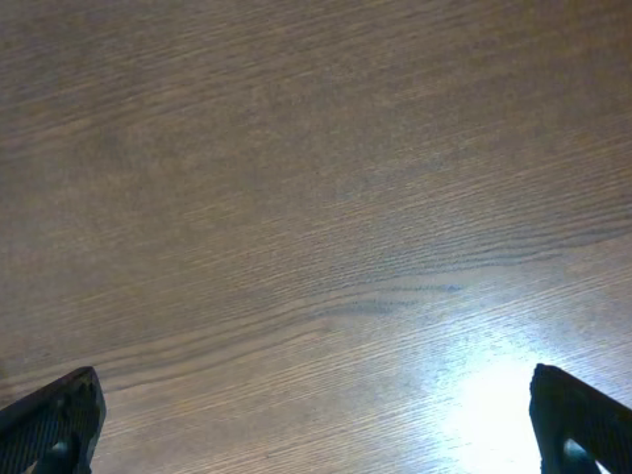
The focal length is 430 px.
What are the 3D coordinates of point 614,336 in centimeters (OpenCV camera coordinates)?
(21.6, 7.2, 31.1)

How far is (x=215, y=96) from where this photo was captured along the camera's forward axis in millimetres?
276

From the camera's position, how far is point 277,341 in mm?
292

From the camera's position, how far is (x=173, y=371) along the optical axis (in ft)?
0.94

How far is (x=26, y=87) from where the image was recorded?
0.27 metres

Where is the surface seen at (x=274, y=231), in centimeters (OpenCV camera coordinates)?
(-2.8, -0.4, 28.6)

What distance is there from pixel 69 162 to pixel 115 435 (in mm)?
186

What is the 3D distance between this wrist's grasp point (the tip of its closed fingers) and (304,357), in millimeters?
205

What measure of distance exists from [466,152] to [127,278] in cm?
24.4

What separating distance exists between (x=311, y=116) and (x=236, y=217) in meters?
0.08

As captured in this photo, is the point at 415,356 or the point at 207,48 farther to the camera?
the point at 415,356

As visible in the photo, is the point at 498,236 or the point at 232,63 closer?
the point at 232,63

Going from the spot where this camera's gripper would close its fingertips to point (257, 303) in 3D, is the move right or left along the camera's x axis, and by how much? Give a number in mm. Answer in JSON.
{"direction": "left", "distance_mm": 37}

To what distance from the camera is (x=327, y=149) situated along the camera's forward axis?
28.5 cm

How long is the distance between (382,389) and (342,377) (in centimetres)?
2.9

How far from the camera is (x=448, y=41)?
0.29 meters

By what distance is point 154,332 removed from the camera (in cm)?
28.4

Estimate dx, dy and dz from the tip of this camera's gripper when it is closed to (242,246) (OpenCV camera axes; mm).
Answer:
(-47, -28, 190)

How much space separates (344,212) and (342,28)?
0.397 ft

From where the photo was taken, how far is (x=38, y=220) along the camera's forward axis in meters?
0.27

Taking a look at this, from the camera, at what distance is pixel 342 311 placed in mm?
294

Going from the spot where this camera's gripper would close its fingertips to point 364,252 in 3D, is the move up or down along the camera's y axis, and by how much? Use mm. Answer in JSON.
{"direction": "up", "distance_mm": 24}

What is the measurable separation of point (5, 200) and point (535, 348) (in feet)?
1.23

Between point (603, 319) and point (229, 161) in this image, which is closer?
point (229, 161)

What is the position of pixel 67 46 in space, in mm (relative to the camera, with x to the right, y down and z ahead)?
(-158, -122, 266)
